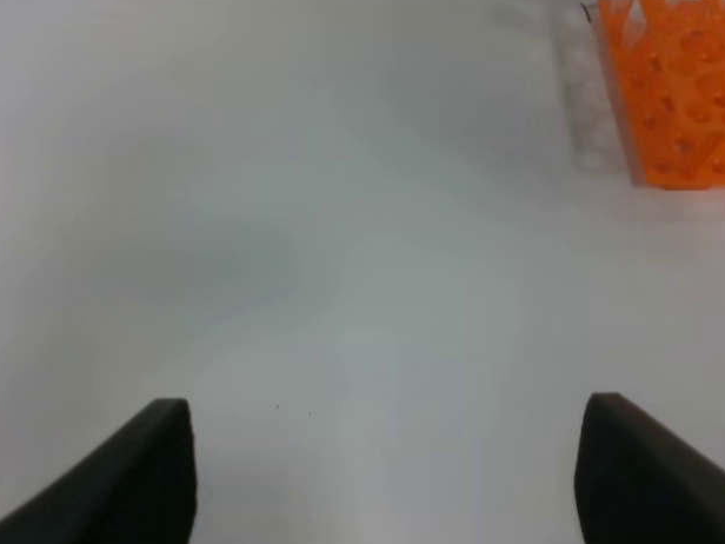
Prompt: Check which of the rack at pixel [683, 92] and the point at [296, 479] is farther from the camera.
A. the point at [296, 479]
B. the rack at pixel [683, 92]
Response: B

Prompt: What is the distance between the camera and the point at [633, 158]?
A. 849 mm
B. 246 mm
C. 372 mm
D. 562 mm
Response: C

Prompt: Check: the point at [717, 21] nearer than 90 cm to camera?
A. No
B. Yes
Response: B

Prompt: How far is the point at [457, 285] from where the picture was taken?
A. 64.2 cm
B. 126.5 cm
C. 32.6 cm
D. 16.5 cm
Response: C

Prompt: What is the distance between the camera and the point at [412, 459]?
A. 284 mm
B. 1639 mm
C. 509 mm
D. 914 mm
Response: A

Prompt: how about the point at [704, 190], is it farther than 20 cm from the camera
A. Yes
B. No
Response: A

